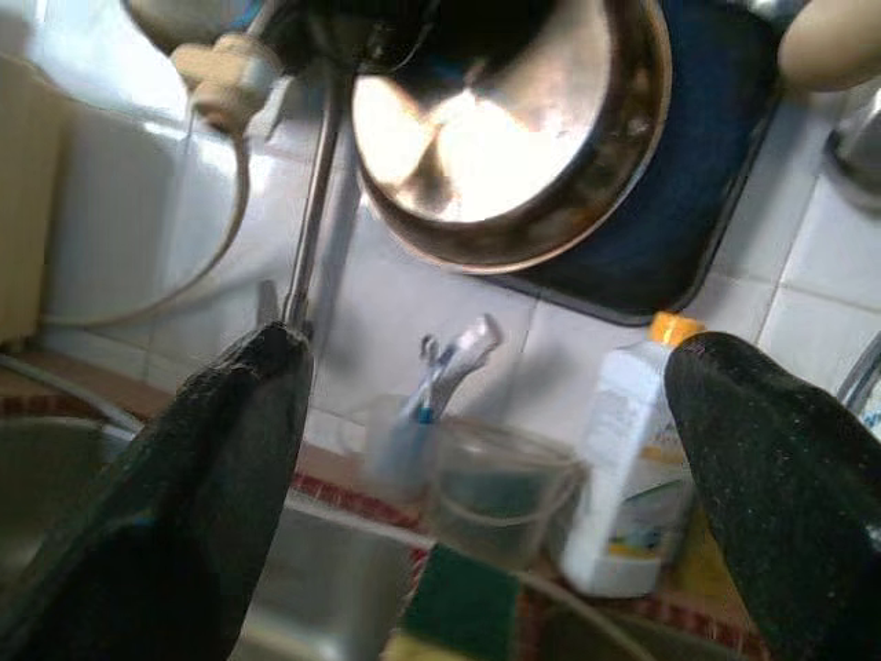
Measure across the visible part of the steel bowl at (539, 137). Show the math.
Real size: about 24.1 cm
Edge pixels: (355, 137), (658, 137)
Size in pixels = 658 - 355 = 303 px
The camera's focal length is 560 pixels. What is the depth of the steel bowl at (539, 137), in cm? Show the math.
Depth = focal length * real size / size in pixels = 560 * 24.1 / 303 = 44.5 cm
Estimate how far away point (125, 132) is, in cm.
57.0
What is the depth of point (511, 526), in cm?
41.8
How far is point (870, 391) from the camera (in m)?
0.441
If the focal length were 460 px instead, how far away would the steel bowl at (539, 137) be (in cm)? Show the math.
Depth = focal length * real size / size in pixels = 460 * 24.1 / 303 = 36.6 cm
